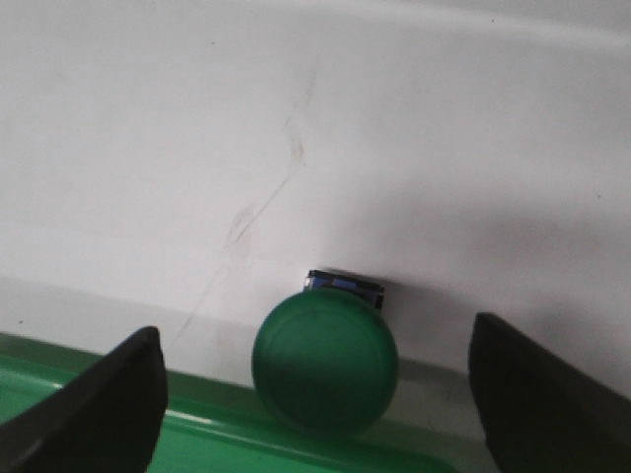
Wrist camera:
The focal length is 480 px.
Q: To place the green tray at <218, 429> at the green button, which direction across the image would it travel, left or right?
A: Right.
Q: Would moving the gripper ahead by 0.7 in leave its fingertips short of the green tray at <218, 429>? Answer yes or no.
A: Yes.
